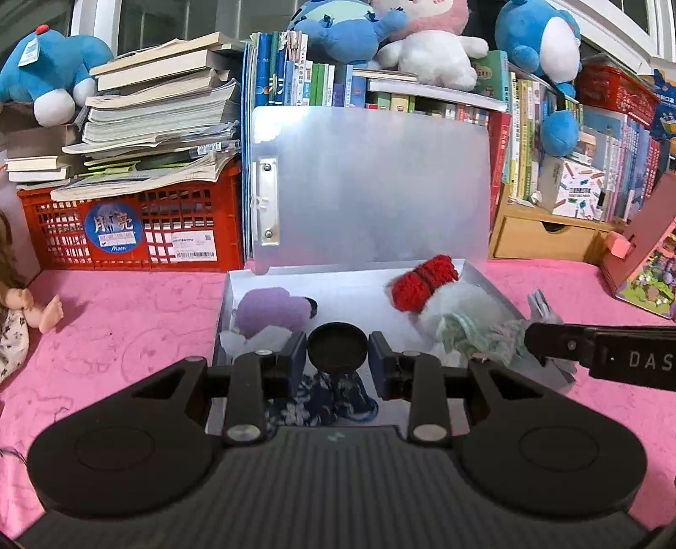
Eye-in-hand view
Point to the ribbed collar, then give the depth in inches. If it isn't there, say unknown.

unknown

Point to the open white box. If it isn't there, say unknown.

x=363, y=291

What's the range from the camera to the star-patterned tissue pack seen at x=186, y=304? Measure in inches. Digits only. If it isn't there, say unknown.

unknown

